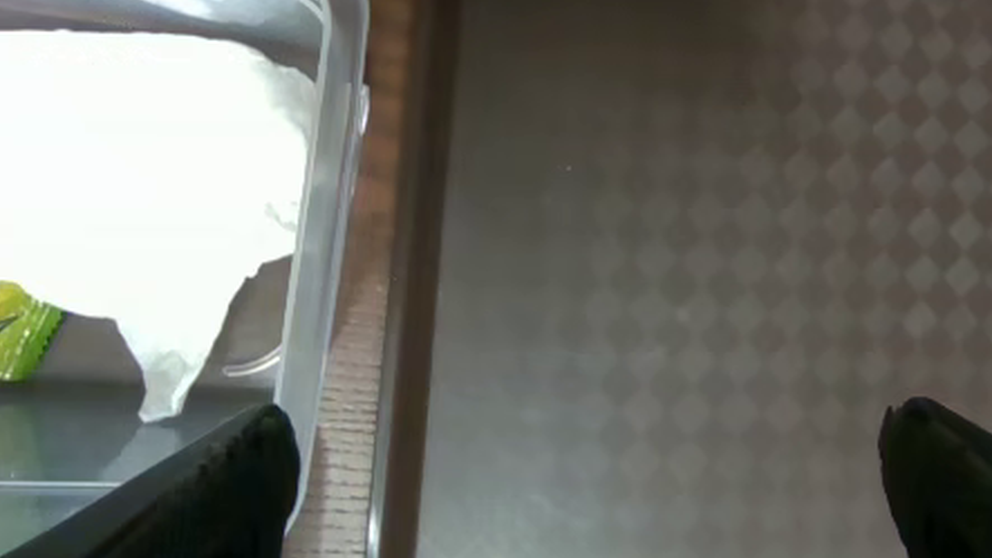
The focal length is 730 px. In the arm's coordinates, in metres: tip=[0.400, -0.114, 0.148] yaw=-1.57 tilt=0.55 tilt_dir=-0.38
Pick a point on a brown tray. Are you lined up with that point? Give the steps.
Brown tray: pixel (793, 70)
Where the gripper would land: (488, 305)
Offset right in the image ≈ 0.110 m
Offset up in the image ≈ 0.084 m
Image right, in the arm's axes = (cos(yaw), sin(yaw)) = (cos(-1.57), sin(-1.57)) = (0.001, -1.000)
Image up, in the arm's axes = (-sin(yaw), cos(yaw)) = (1.000, 0.001)
Move = offset right * image right + offset up * image up = 0.110 * (0.001, -1.000) + 0.084 * (1.000, 0.001) = (0.084, -0.110) m
New position = tip + move = (0.400, -0.114) + (0.084, -0.110) = (0.484, -0.224) m
Length of the move = sqrt(0.084^2 + (-0.110)^2) = 0.138 m
Lined up (within 0.02 m)? 0.138 >= 0.02, so no
